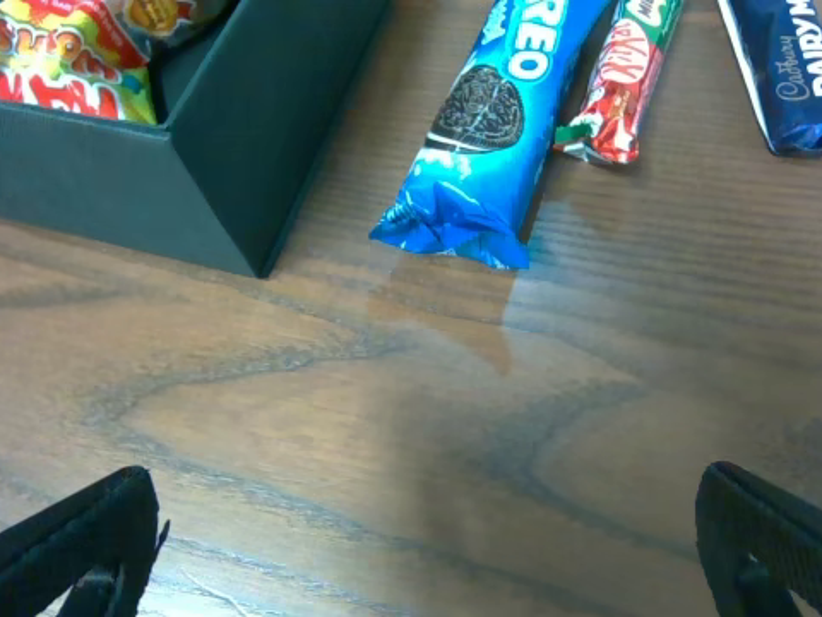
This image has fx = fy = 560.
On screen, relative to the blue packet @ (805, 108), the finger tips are lower.
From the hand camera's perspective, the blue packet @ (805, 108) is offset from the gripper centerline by 5.2 centimetres up.
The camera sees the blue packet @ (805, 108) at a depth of 21.1 centimetres.
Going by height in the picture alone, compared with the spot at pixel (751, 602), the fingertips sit higher.
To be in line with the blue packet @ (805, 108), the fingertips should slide 14.8 centimetres right.
